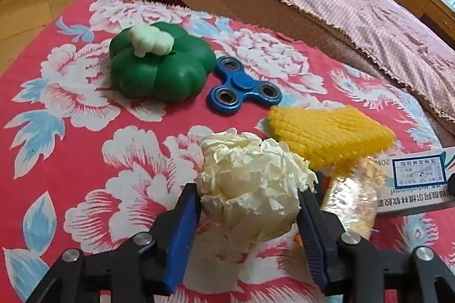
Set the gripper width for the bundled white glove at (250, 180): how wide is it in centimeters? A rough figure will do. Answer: 5
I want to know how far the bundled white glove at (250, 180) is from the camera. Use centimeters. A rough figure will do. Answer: 10
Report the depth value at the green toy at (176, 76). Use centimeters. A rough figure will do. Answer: 18
